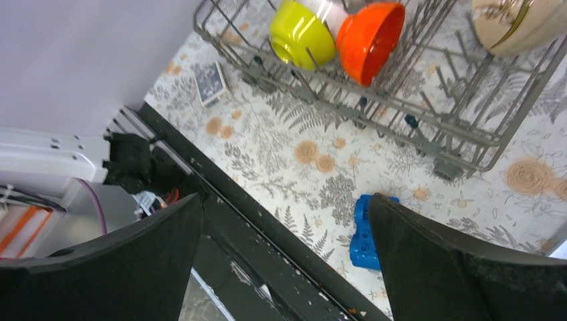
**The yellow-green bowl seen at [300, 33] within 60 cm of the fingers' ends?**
yes

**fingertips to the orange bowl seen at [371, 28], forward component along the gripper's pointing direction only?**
263 mm

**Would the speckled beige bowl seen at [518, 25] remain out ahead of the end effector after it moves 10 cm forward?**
yes

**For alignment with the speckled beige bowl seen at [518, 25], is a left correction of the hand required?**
no

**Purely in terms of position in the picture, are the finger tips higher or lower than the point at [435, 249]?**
higher

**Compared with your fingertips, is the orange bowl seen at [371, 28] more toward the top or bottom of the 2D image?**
top

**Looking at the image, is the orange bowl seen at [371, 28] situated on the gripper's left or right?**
right

